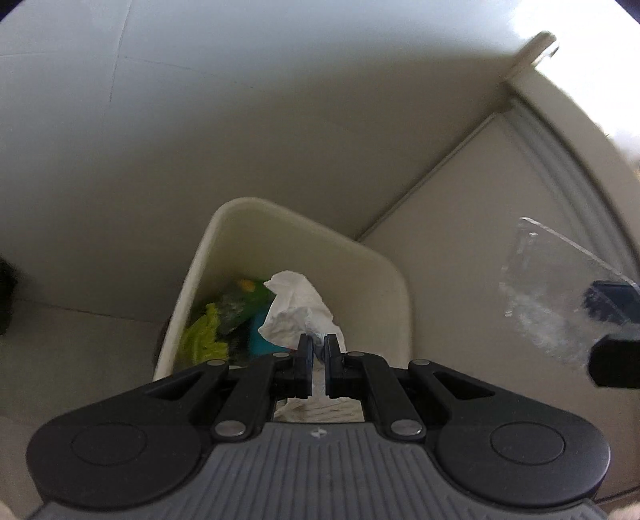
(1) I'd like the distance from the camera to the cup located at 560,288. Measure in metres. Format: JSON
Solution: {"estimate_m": 0.169}
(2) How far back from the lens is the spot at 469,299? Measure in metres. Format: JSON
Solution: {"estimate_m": 0.246}
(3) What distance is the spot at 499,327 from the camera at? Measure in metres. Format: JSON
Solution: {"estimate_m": 0.216}
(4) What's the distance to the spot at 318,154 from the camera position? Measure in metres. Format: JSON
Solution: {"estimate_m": 0.252}
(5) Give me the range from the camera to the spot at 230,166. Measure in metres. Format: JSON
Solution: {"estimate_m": 0.246}
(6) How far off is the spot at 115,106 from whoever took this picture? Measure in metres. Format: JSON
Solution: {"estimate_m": 0.162}
